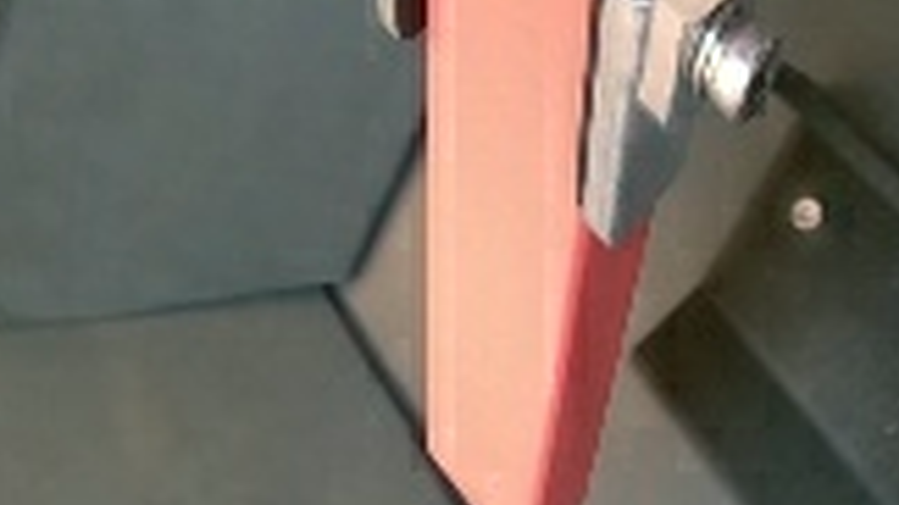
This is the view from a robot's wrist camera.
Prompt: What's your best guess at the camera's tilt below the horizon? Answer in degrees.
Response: 52 degrees.

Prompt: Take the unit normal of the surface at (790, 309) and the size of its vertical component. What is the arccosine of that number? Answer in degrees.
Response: 1 degree.

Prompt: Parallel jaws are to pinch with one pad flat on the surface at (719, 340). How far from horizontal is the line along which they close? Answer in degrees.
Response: 42 degrees.

